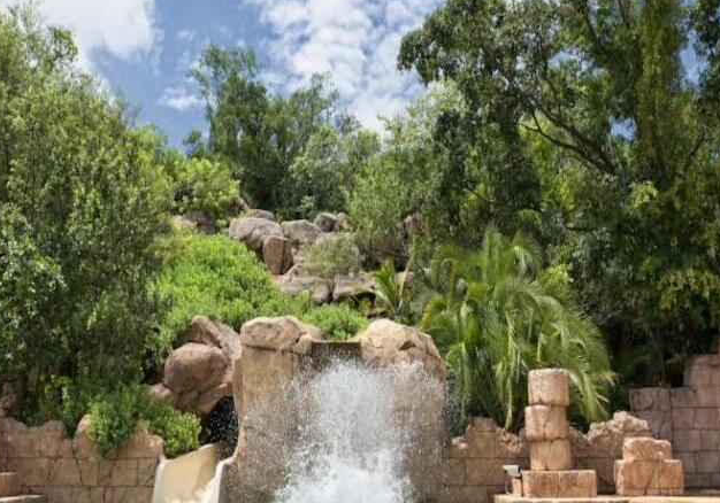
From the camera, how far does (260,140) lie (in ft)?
134

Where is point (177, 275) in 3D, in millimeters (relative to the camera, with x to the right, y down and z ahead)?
(-5031, 655, 22066)

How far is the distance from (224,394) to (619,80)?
976 cm

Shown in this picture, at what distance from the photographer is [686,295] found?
44.4 feet

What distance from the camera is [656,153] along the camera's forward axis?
14.7 metres

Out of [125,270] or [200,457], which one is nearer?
[200,457]

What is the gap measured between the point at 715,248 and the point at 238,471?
355 inches

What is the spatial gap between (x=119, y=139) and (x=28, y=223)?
13.3ft

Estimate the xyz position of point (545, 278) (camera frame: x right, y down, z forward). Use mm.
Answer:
(3376, 492, 14379)

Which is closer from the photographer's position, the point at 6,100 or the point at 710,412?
the point at 710,412

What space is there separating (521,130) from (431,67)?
457cm

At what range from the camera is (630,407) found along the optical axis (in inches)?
561

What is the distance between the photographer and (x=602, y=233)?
15508 millimetres

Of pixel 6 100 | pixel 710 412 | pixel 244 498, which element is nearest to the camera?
pixel 244 498

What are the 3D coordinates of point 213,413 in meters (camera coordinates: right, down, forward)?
(-2.71, 3.01, 14.68)

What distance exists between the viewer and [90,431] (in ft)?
38.6

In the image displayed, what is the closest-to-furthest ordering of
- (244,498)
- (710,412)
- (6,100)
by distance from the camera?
(244,498) < (710,412) < (6,100)

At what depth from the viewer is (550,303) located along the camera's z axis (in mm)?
13317

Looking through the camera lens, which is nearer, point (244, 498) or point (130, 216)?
point (244, 498)

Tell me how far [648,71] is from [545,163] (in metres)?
5.73

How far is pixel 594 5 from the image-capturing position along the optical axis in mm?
16238

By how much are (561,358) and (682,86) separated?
236 inches

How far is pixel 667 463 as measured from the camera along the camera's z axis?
36.5 feet
